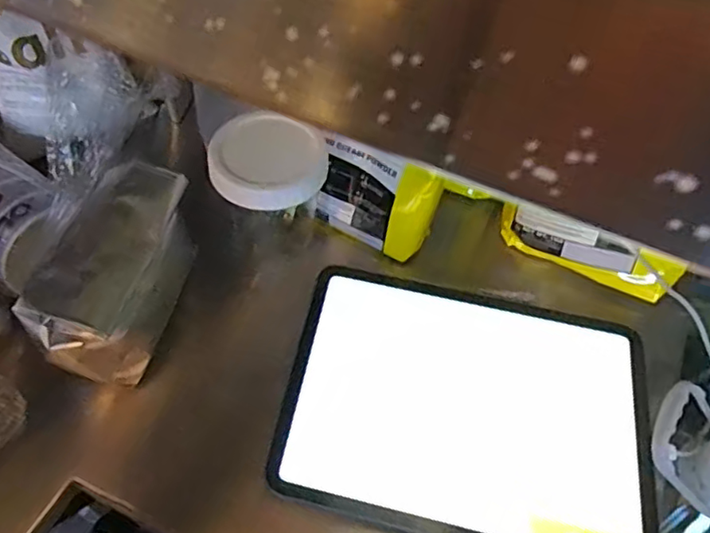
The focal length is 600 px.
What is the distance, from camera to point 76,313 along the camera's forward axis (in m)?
0.37

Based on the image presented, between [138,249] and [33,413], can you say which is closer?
[138,249]

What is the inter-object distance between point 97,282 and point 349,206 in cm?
21.7

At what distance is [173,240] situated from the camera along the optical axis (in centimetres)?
42.8

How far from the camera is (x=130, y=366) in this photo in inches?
16.47

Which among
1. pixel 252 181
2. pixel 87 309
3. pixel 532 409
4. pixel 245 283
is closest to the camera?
pixel 87 309

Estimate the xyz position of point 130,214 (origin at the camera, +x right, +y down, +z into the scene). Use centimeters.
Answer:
(-15.8, -3.6, 41.0)

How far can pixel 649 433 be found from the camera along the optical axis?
1.415 ft

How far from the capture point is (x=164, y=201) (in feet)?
1.37

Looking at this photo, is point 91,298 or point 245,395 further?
point 245,395

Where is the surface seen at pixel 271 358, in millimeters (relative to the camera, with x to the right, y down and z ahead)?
(-79, 85, 565)

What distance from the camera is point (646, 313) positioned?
508 millimetres

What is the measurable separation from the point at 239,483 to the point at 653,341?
37.9cm

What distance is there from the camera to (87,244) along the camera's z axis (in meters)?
0.40

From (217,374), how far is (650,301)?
366 millimetres

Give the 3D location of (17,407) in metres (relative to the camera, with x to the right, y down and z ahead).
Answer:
(-0.210, 0.087, 0.365)

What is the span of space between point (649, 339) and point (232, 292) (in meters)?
0.35

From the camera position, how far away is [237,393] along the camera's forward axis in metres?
0.56

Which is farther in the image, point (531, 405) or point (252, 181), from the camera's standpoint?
point (531, 405)

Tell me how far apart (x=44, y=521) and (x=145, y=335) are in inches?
5.21

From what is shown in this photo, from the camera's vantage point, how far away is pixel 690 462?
44.1 centimetres

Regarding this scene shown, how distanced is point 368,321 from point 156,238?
12.68 inches

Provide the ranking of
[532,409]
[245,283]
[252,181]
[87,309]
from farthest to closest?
1. [532,409]
2. [245,283]
3. [252,181]
4. [87,309]
